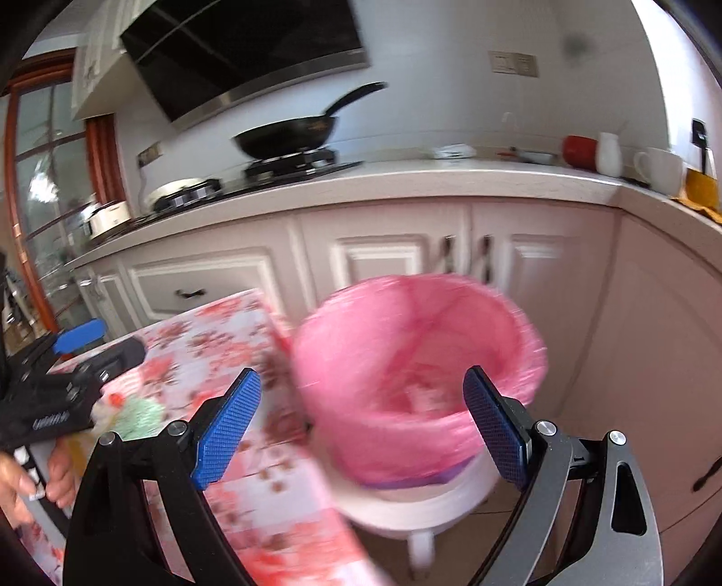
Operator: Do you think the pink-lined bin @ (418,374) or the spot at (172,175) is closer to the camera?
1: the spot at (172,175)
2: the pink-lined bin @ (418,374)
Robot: 2
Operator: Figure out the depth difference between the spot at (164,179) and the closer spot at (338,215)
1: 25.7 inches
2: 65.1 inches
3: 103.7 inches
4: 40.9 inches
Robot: 1
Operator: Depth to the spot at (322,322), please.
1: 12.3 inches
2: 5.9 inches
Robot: 1
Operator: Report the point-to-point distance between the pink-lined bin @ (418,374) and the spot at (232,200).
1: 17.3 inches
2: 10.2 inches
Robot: 1
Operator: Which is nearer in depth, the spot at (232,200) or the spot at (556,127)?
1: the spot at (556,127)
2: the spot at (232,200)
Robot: 2
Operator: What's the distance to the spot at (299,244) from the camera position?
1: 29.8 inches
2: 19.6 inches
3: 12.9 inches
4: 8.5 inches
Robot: 2
